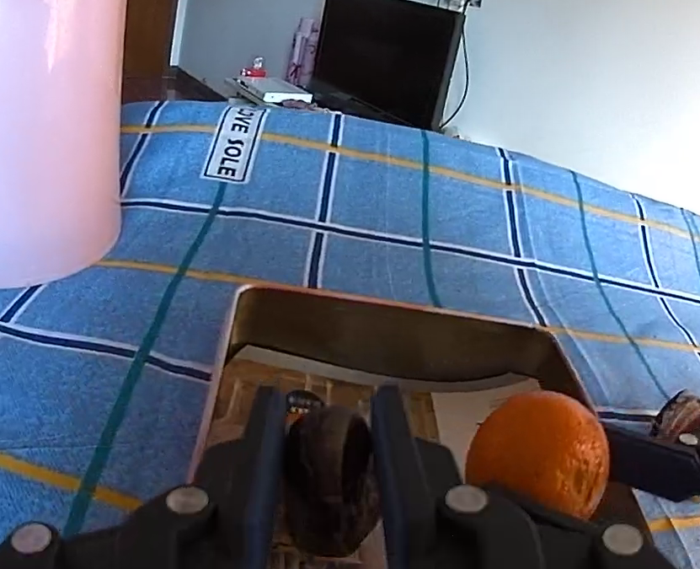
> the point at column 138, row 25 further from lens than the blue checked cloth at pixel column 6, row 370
Yes
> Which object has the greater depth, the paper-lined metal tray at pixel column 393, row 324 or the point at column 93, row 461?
paper-lined metal tray at pixel column 393, row 324
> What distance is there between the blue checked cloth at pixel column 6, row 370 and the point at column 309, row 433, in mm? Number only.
165
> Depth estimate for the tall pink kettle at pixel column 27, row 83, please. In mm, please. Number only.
200
